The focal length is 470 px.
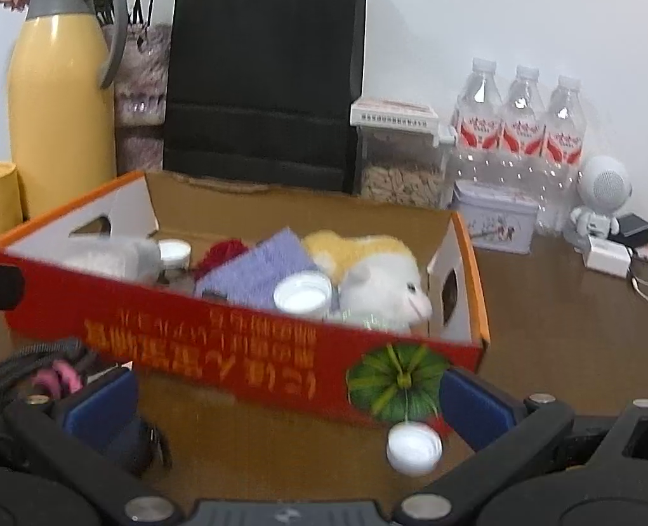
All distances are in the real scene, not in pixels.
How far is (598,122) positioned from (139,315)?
0.65 metres

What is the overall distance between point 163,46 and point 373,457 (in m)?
0.57

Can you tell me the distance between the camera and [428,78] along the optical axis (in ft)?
2.02

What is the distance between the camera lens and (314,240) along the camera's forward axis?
383mm

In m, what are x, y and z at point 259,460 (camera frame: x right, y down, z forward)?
(-0.033, 0.105, 0.235)

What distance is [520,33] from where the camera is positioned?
562mm

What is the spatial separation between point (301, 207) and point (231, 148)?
19.7cm

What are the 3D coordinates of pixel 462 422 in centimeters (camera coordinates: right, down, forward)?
(3.8, 4.2, 11.8)

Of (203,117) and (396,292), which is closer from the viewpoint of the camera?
(396,292)

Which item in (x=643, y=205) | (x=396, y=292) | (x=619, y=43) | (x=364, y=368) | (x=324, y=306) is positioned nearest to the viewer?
(x=364, y=368)

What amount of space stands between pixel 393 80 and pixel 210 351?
505mm

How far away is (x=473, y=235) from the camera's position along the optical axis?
547 mm

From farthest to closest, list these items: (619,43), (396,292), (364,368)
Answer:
(619,43), (396,292), (364,368)

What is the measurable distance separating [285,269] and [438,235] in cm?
16.0

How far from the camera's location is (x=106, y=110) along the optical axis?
50.8 cm

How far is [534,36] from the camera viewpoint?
559mm

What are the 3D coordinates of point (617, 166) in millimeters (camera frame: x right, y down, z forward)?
(403, -128, 548)

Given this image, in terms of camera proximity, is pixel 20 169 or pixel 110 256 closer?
pixel 110 256

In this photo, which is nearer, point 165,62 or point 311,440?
point 311,440

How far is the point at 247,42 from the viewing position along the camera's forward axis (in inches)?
21.40

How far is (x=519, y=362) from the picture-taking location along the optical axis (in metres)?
0.34

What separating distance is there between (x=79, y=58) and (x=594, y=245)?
651 mm

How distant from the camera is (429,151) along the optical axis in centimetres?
53.8
